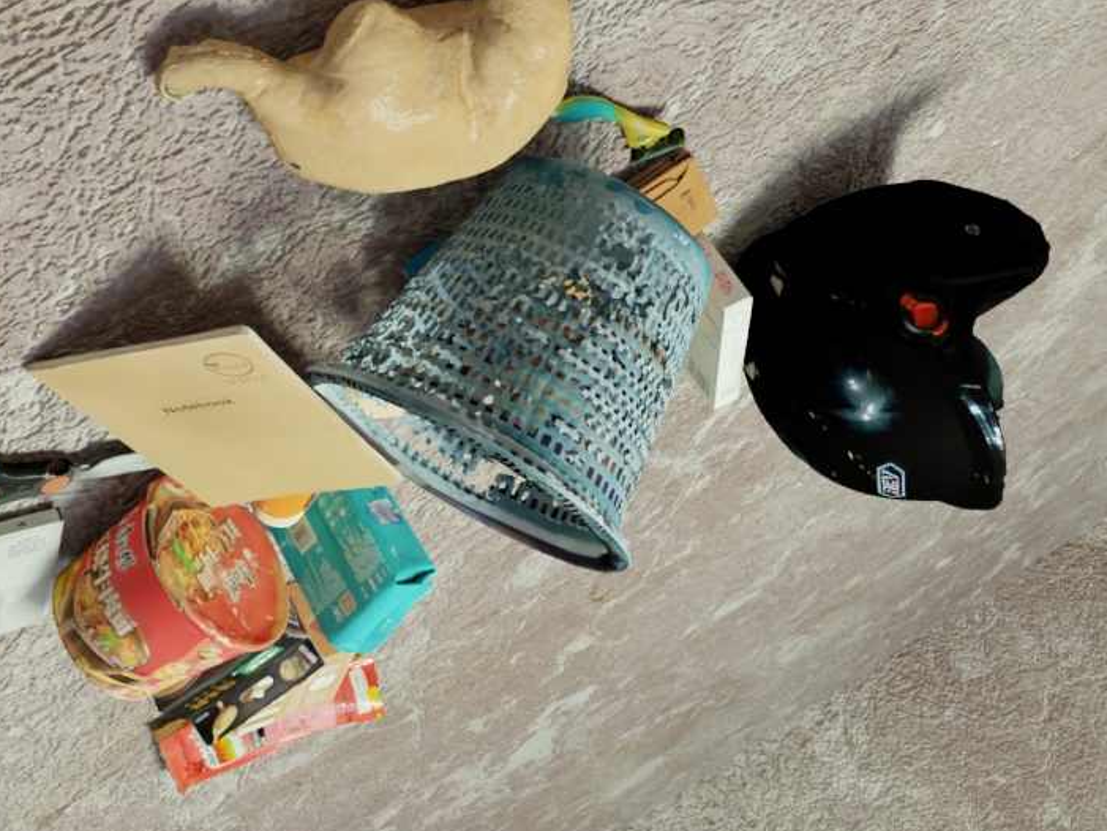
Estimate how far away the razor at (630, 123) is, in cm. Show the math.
Edges: (563, 100), (681, 147)
True size across the line of sight ≈ 8.1 cm
Size in the image = √((681 − 563)² + (147 − 100)²) = 127 px
Focal length ≈ 1450 px
Distance from the camera = focal length × true size / size in the image = 1450 × 8.1 / 127 = 92.5 cm
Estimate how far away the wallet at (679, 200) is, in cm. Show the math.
Edges: (630, 164), (731, 301)
True size across the line of sight ≈ 12.3 cm
Size in the image = √((731 − 630)² + (301 − 164)²) = 170 px
Distance from the camera = focal length × true size / size in the image = 1450 × 12.3 / 170 = 104.9 cm
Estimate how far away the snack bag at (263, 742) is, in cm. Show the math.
Edges: (164, 762), (379, 679)
True size across the line of sight ≈ 21.5 cm
Size in the image = √((379 − 164)² + (762 − 679)²) = 230 px
Distance from the camera = focal length × true size / size in the image = 1450 × 21.5 / 230 = 135.5 cm
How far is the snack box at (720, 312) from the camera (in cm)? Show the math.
Edges: (725, 261), (713, 410)
True size across the line of sight ≈ 11.8 cm
Size in the image = √((725 − 713)² + (410 − 261)²) = 149 px
Distance from the camera = focal length × true size / size in the image = 1450 × 11.8 / 149 = 114.8 cm
